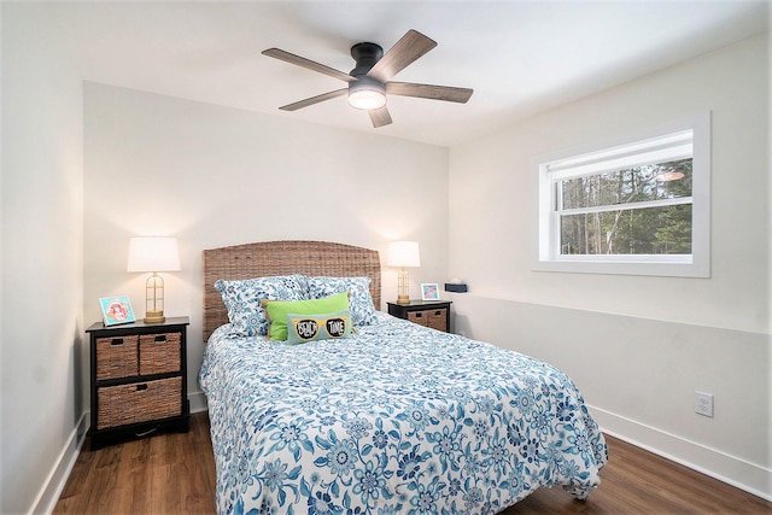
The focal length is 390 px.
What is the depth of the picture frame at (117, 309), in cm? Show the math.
Edge pixels: (101, 312), (132, 307)
Physical size ≈ 21.4 cm
Size in the image = √((132 − 101)² + (312 − 307)²) = 31 px
Distance = focal length × physical size ÷ size in the image = 390 × 21.4 ÷ 31 = 269.2 cm
